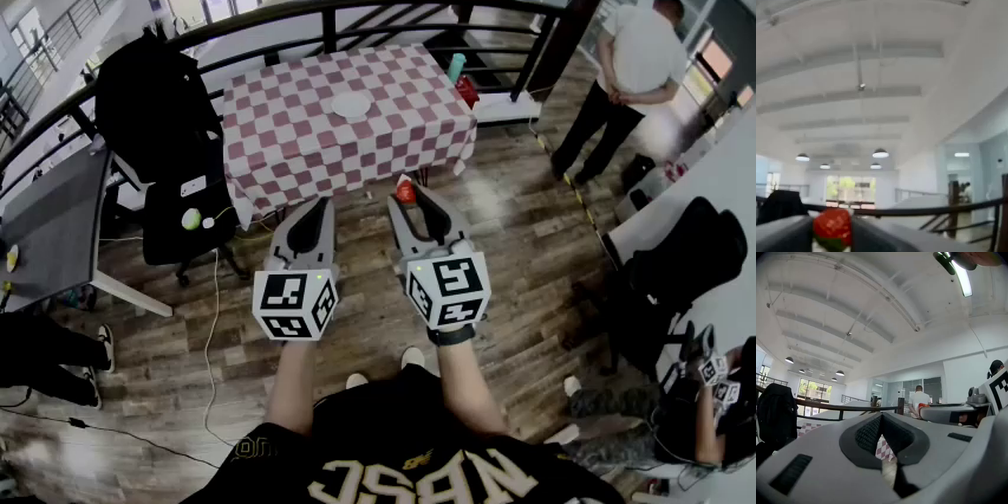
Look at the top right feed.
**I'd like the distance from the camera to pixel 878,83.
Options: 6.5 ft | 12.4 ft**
12.4 ft

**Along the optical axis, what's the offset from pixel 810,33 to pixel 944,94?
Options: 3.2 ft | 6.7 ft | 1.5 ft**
3.2 ft

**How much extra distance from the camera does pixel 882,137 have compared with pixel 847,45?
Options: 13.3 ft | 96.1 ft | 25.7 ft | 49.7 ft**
13.3 ft

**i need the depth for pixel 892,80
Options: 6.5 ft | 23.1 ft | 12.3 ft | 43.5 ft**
12.3 ft

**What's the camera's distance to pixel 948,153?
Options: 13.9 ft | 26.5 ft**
13.9 ft

